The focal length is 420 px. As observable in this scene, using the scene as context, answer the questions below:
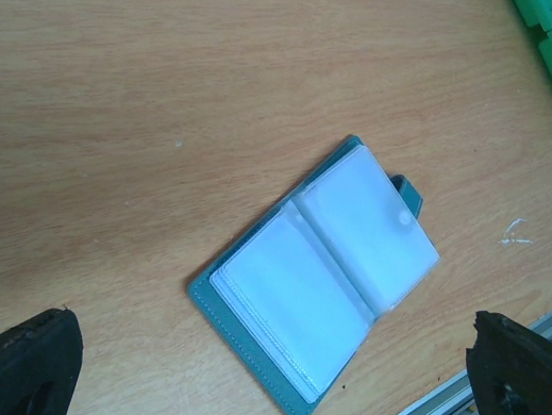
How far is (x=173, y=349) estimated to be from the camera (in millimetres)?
217

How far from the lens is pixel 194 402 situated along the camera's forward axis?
0.218 meters

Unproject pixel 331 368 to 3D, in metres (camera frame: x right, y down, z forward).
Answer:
(0.032, 0.093, 0.246)

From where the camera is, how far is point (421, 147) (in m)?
0.324

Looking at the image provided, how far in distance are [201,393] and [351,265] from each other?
4.41 inches

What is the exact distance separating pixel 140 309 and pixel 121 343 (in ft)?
0.059

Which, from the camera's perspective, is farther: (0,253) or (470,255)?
(470,255)

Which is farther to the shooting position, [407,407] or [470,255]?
[470,255]

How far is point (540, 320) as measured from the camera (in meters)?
0.368

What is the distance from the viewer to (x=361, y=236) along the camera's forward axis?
0.264 m

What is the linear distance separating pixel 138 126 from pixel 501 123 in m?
0.325

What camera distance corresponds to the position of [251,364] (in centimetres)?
22.9

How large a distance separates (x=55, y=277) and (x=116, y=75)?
0.355ft

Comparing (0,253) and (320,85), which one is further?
(320,85)

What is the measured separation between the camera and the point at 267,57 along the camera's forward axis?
0.877ft

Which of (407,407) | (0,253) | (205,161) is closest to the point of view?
(0,253)

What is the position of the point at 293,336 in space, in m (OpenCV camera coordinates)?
(0.010, 0.073, 0.239)

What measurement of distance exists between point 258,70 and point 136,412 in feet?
0.668

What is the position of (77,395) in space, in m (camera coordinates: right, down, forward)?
(-0.092, 0.086, 0.193)

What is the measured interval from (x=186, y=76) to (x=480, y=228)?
26.2 cm

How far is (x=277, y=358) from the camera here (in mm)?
233

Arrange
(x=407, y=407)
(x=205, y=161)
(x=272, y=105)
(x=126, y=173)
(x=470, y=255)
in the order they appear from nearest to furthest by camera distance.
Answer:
(x=126, y=173), (x=205, y=161), (x=272, y=105), (x=407, y=407), (x=470, y=255)

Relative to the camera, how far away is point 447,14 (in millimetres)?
364
